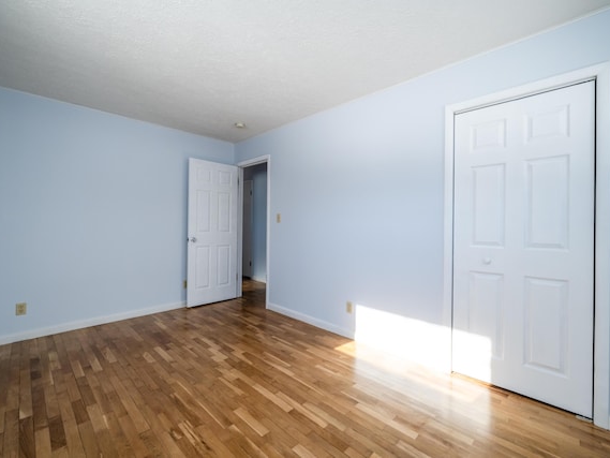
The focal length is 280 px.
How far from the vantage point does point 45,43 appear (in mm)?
2070

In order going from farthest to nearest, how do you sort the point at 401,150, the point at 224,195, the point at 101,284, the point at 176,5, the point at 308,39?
the point at 224,195 > the point at 101,284 > the point at 401,150 > the point at 308,39 > the point at 176,5

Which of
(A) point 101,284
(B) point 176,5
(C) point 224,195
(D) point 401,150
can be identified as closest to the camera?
(B) point 176,5

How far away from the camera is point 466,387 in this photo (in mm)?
2190

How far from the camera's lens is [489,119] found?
223 cm

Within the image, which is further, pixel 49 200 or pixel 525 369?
pixel 49 200

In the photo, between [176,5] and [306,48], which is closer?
[176,5]

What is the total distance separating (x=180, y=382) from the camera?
2.17 m

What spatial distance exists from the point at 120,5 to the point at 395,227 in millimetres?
2632

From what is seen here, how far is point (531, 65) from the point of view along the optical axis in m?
2.04

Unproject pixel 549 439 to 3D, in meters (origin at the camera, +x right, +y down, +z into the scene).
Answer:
(1.41, 1.21, 1.67)

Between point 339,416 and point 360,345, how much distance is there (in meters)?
1.15

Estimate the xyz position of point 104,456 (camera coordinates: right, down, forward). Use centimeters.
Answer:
(-106, 120, 146)

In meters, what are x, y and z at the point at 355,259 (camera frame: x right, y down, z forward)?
(0.54, 0.32, 3.07)

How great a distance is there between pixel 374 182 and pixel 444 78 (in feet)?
3.44

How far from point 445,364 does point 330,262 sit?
1478mm

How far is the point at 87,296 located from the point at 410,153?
3.92 metres

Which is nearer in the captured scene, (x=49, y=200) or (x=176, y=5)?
(x=176, y=5)

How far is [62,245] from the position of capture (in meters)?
3.14

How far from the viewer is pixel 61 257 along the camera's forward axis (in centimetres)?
313

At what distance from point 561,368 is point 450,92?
2.19m

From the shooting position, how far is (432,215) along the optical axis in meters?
2.49

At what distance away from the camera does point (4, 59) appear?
229 centimetres
